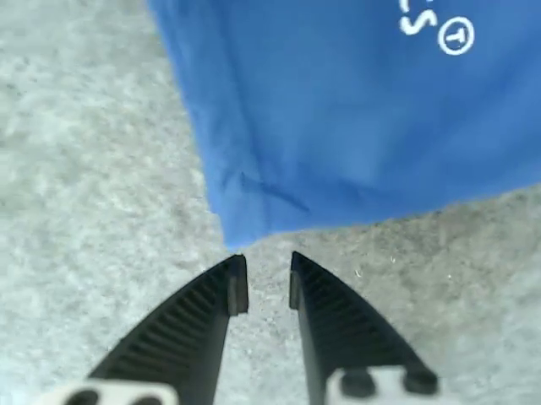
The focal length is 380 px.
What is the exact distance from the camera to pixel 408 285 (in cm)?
19.8

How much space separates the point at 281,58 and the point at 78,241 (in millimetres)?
124

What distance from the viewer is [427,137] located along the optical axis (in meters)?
0.159

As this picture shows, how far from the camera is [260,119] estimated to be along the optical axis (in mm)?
155

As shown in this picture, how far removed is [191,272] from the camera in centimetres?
19.0

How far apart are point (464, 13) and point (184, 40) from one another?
0.343 ft

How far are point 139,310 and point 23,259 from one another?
0.060m

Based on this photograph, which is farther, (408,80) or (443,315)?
(443,315)

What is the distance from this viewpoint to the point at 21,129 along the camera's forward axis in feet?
0.515

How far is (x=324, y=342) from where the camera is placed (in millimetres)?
90

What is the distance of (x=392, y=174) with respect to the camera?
0.165 meters

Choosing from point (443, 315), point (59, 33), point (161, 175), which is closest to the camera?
point (59, 33)

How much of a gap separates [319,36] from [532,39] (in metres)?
0.082

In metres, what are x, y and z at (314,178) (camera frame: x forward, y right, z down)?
(0.165, 0.020, -0.011)

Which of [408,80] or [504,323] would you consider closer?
[408,80]

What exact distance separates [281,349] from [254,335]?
18mm

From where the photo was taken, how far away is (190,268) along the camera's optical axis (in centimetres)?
18.9

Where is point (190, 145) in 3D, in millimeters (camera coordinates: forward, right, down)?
(162, -34, -25)

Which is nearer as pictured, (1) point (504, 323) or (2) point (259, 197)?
(2) point (259, 197)

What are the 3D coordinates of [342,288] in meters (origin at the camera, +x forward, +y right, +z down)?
(0.113, 0.022, 0.025)

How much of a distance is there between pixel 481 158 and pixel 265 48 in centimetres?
10.2

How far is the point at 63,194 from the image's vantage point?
16.9 cm

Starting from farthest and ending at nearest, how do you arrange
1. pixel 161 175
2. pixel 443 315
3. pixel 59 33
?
pixel 443 315 → pixel 161 175 → pixel 59 33
